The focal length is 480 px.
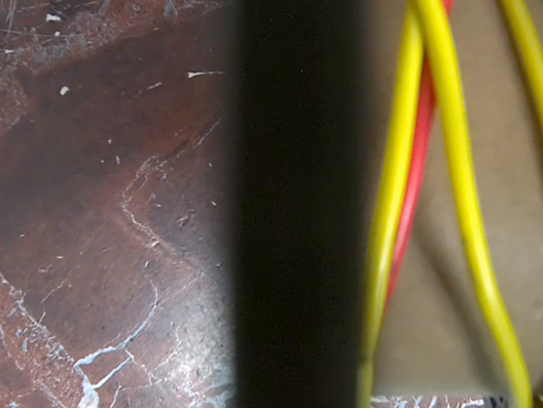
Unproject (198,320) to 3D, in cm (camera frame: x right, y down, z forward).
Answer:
(-3.0, 4.6, 21.7)

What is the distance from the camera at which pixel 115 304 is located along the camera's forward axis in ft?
0.692

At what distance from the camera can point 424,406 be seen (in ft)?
0.781

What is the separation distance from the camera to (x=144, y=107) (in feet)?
0.647

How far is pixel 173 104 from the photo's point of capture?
0.650 ft

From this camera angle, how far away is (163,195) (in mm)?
205

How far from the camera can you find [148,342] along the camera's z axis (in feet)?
0.707

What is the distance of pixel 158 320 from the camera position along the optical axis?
21.4 cm

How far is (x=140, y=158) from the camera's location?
20.1cm

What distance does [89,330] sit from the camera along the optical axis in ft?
0.695
